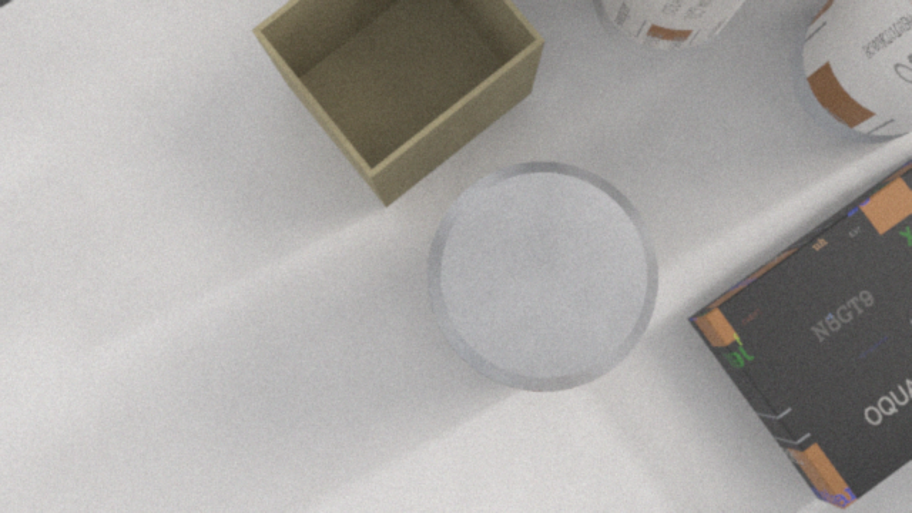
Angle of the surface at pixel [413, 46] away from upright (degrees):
90
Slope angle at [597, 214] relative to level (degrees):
0
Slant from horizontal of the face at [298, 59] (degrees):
90
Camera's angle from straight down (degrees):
6
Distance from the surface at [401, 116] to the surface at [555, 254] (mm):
148
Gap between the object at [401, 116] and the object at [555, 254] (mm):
31
